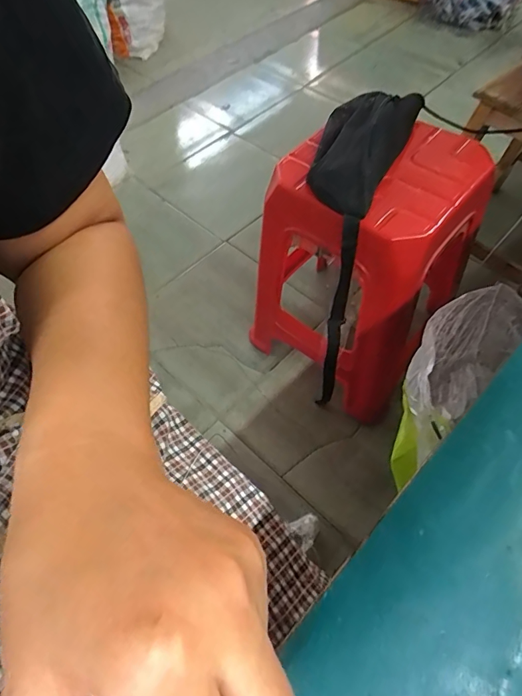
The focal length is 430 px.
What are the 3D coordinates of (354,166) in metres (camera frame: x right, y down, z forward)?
(0.127, -0.246, 0.589)

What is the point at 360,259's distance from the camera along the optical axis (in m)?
0.665

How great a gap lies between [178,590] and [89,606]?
2.4 cm

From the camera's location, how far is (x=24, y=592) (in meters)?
0.131

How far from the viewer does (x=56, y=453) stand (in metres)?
0.164

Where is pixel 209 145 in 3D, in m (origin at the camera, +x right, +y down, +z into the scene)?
(-0.183, -0.717, 1.542)

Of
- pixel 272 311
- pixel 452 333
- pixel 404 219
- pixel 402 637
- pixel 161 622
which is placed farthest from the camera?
pixel 272 311

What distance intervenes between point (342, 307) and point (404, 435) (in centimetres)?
27.8

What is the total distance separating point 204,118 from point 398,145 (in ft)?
4.106

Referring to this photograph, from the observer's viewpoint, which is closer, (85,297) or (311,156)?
(85,297)

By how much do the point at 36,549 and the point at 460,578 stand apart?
0.167 meters

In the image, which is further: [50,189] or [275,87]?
[275,87]

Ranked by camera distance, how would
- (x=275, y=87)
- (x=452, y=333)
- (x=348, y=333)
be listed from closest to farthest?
(x=452, y=333) → (x=348, y=333) → (x=275, y=87)

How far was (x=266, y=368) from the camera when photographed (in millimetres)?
1067

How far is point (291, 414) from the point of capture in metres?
0.994

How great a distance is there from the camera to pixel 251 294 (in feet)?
3.725

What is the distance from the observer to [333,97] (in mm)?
1657

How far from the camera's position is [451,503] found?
200 millimetres

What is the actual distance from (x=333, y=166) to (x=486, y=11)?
4.964 feet

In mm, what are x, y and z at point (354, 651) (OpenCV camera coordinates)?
(37, 120, 172)

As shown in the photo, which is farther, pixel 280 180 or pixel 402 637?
pixel 280 180

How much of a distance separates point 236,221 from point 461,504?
1.205 meters

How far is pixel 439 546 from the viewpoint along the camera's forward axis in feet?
0.630
